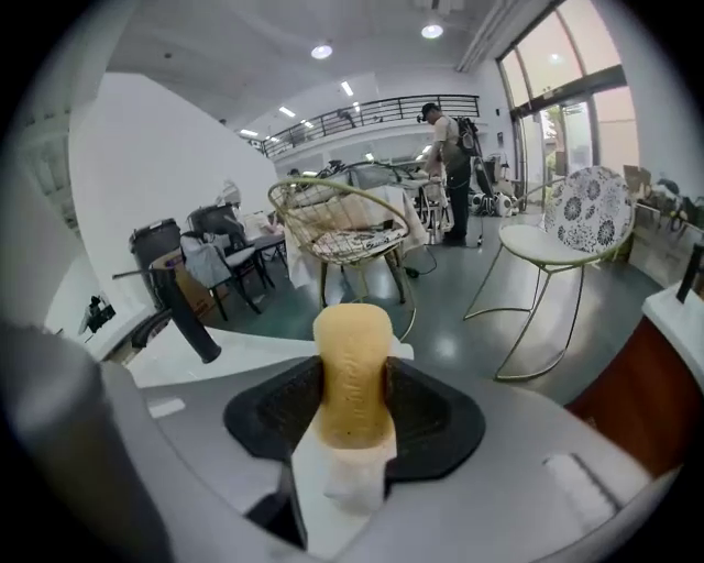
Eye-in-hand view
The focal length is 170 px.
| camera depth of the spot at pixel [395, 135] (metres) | 4.30 |
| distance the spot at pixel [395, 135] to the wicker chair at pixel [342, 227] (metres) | 5.65 |
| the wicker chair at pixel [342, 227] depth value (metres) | 0.82 |
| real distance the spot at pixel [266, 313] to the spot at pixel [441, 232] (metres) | 2.34 |
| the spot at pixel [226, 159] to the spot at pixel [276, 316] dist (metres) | 3.39 |
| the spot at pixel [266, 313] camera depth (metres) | 1.20 |
